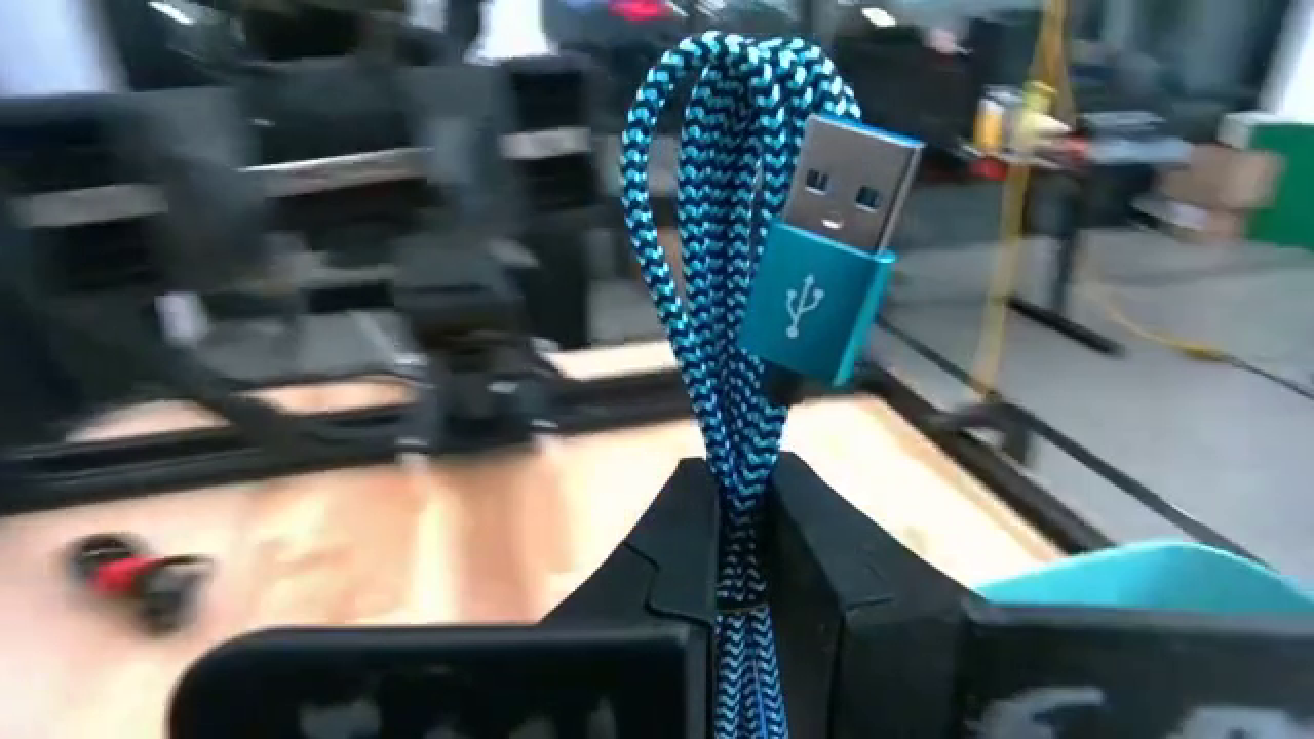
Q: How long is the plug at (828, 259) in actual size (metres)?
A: 0.036 metres
